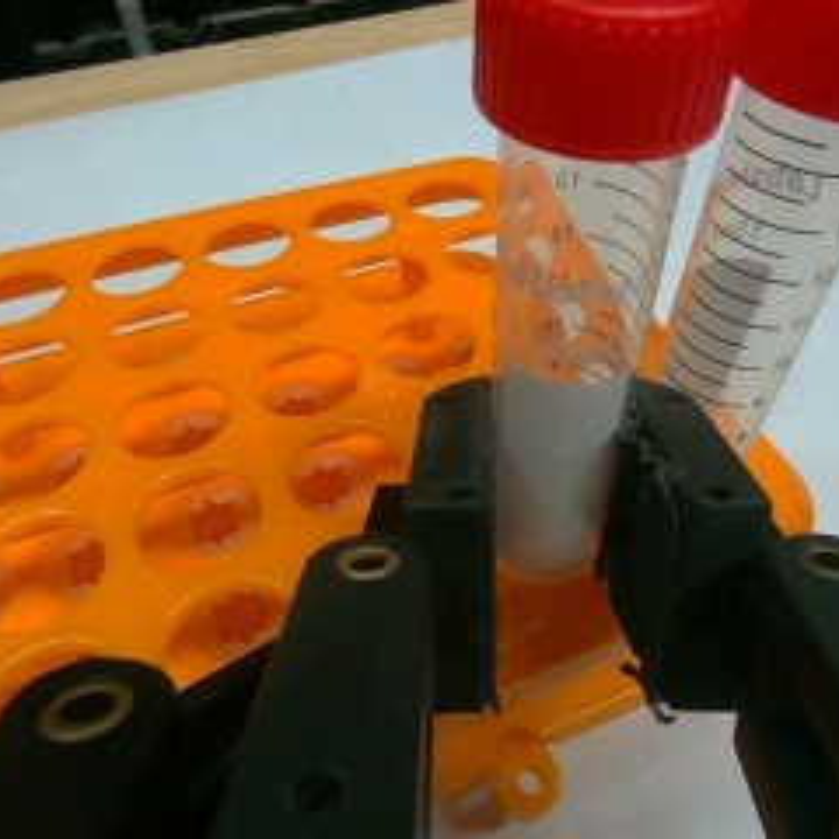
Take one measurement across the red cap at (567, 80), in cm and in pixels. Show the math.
Real size ≈ 1.7 cm
Endpoints: (473, 80), (728, 80)
Size in the image = 728 − 473 = 255 px
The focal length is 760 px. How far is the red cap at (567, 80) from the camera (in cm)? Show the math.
Distance from the camera = focal length × real size ÷ size in the image = 760 × 1.7 ÷ 255 = 5.1 cm
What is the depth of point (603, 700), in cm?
11.8
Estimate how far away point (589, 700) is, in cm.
11.9
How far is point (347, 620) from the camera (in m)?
0.06
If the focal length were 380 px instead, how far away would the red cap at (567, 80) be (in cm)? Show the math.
Distance from the camera = focal length × real size ÷ size in the image = 380 × 1.7 ÷ 255 = 2.5 cm
